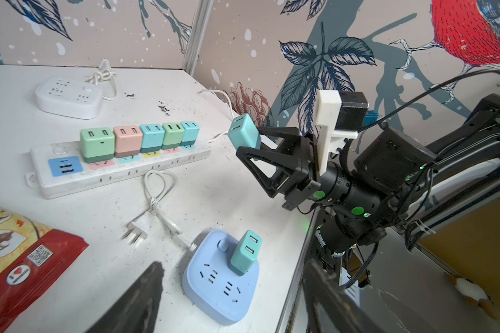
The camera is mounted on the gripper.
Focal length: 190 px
Measured at the fingertips, my distance to the white power strip is 29.1 centimetres.
To reach the pale blue socket block, the hand has to go left.
The left-right offset of the white socket cube with respect to the end effector is 31.5 centimetres to the left.
In the wrist camera image, the vertical offset of the pale blue socket block from the gripper's pointing line is 16.3 centimetres down.
Looking down the gripper's axis, the fingertips are behind the pale blue socket block by 9.1 centimetres.
